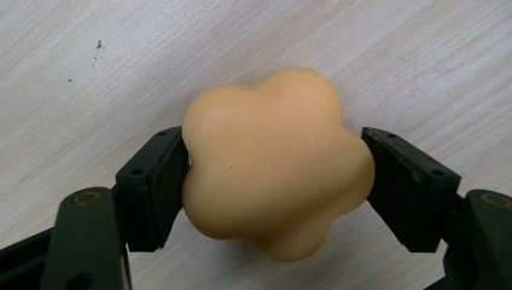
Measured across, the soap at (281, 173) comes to 61 millimeters.
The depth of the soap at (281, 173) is 78 millimeters.
